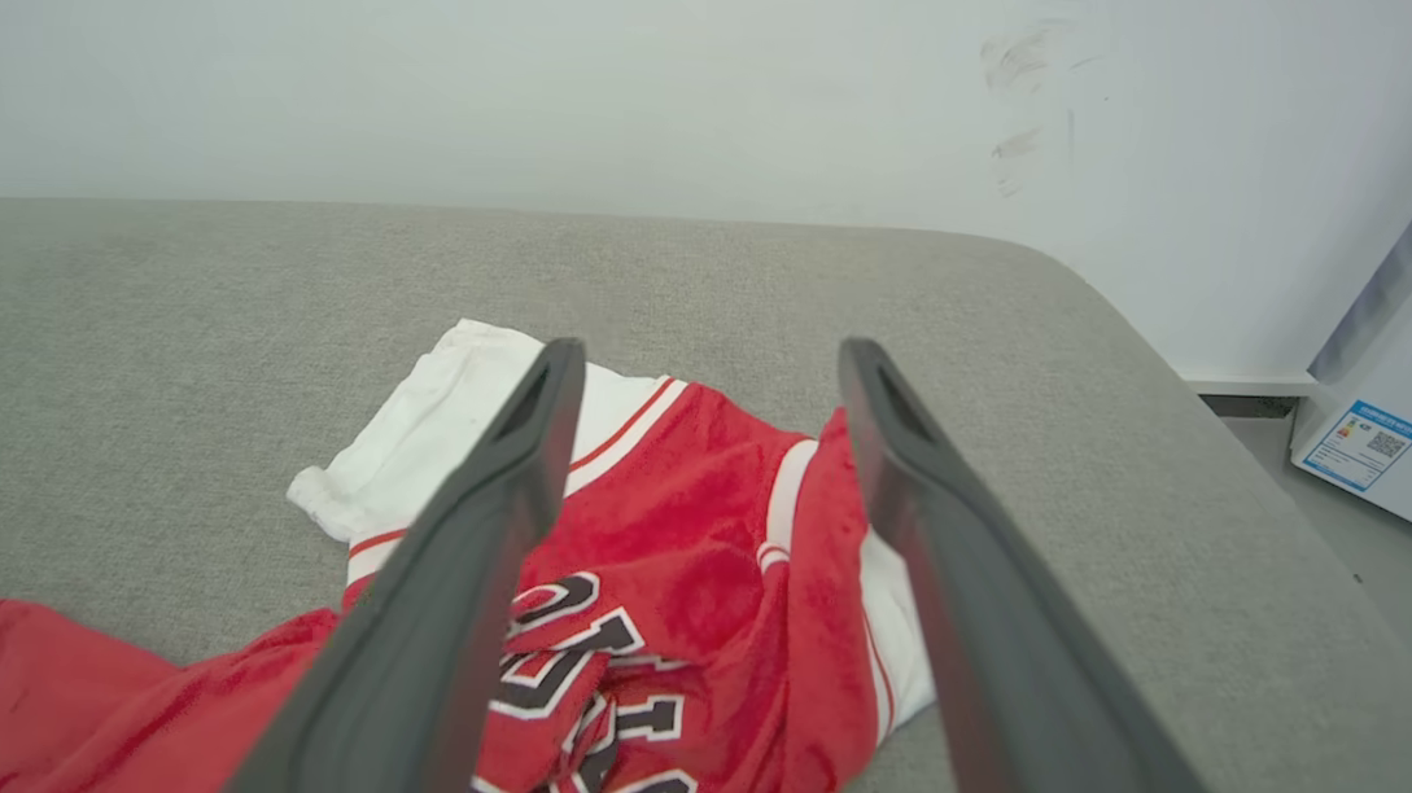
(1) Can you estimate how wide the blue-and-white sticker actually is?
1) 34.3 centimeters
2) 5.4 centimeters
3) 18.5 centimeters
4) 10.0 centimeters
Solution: 4) 10.0 centimeters
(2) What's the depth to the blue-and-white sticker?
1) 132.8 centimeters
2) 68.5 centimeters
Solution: 2) 68.5 centimeters
